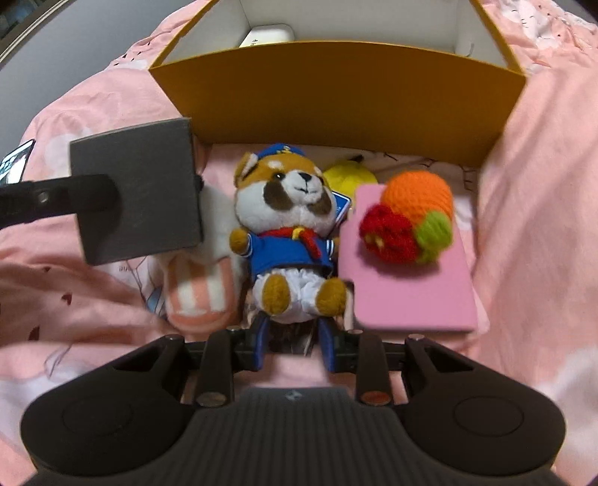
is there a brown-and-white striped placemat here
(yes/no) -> no
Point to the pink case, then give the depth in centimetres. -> (411,291), 14.7 centimetres
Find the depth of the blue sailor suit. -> about 15.5 centimetres
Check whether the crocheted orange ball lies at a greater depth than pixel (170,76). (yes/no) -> no
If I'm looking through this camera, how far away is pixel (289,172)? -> about 16.1 centimetres
